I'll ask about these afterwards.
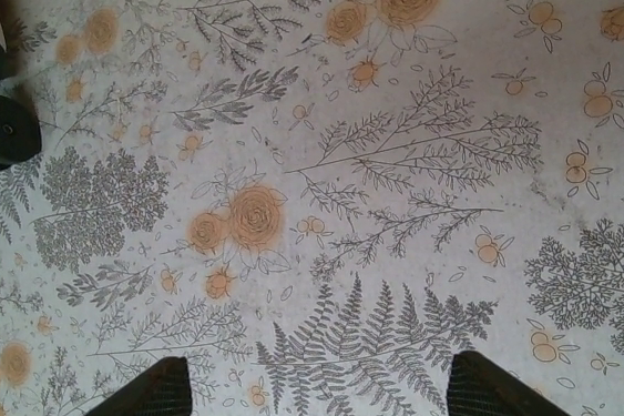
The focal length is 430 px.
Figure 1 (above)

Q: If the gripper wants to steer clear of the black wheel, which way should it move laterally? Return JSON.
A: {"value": "right"}
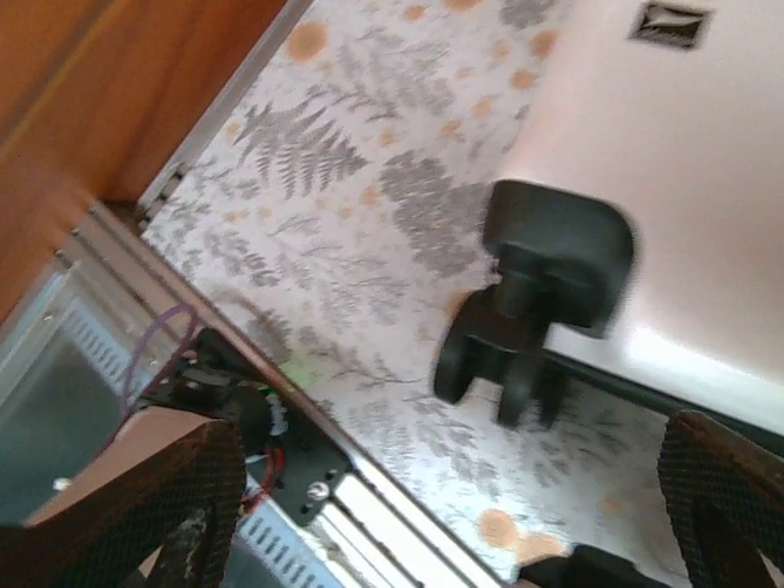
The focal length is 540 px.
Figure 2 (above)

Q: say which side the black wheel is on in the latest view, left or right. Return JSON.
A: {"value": "right"}
